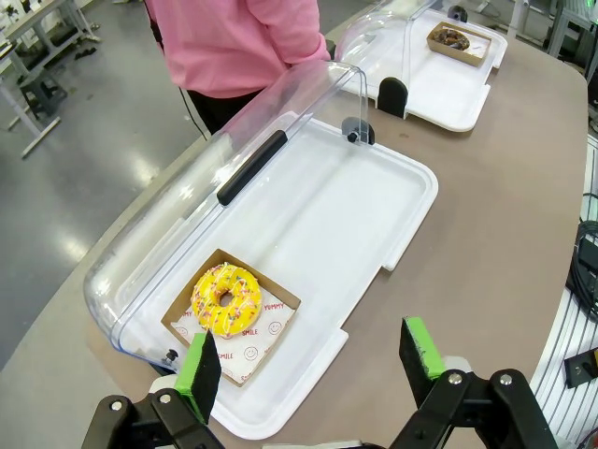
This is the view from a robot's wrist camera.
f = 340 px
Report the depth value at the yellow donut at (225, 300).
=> Around 423 mm.
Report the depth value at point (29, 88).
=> Around 2193 mm.
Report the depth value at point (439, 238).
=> Around 459 mm.
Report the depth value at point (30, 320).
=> Around 1434 mm.
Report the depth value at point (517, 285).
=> Around 409 mm.
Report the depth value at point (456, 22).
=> Around 706 mm.
